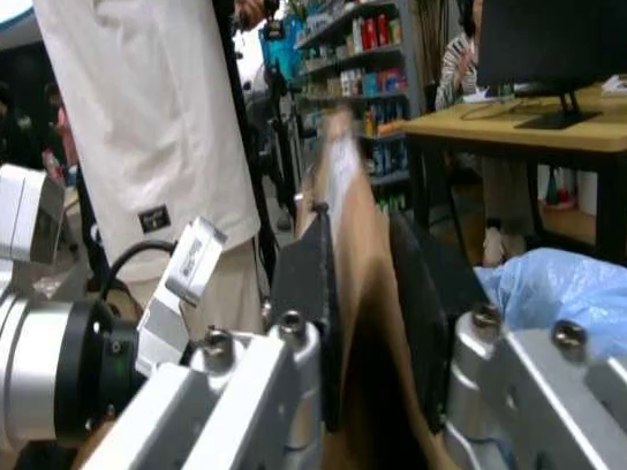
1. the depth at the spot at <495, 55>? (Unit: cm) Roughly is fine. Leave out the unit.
127
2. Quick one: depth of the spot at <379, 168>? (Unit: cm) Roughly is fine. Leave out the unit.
282
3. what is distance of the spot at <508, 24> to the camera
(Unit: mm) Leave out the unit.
1197
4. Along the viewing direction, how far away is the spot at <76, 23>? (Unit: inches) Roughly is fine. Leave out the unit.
19
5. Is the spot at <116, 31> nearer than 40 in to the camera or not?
Yes
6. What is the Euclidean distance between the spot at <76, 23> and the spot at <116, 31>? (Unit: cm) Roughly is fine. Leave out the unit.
5
